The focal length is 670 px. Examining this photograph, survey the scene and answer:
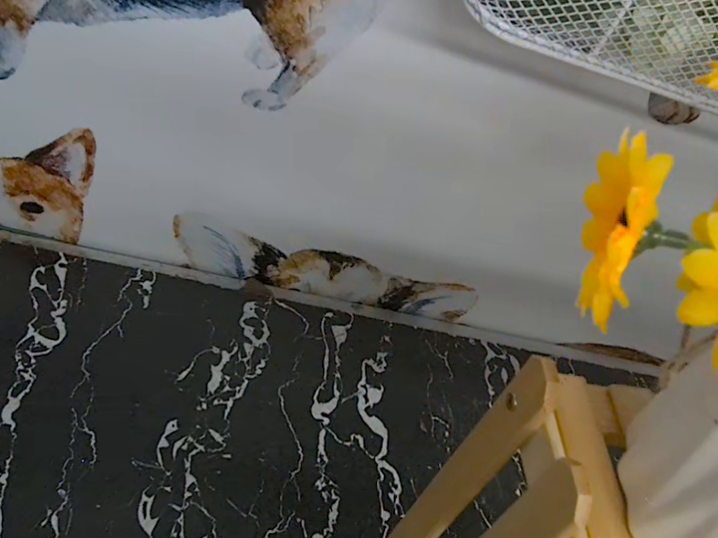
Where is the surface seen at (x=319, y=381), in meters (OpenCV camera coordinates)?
(-0.031, 0.086, 0.560)

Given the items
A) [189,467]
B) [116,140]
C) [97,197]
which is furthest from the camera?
[97,197]

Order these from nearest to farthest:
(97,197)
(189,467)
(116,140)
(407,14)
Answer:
(407,14)
(189,467)
(116,140)
(97,197)

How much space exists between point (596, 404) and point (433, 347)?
36.9 cm

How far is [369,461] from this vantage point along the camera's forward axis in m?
0.528

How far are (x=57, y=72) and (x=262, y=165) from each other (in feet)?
0.513

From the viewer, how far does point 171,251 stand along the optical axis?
1.977 ft

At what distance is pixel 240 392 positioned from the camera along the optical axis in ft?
1.743

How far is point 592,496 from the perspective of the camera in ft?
0.729

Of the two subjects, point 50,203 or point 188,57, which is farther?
point 50,203

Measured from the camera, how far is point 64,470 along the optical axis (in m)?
0.456

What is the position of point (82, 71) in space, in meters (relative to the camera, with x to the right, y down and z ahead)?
(-0.193, -0.131, 0.478)

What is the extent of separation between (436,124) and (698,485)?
36.2cm

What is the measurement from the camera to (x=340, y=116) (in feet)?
1.667

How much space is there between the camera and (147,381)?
1.684 ft

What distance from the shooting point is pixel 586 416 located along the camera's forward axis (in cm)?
24.3

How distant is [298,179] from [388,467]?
0.746 feet

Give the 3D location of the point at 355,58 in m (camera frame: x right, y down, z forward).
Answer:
(-0.001, -0.142, 0.474)

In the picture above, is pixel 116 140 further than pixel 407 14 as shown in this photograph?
Yes

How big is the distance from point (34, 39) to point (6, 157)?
4.25 inches

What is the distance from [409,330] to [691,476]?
0.433 meters

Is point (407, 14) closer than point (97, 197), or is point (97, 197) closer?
point (407, 14)

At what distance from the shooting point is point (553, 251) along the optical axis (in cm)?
61.4
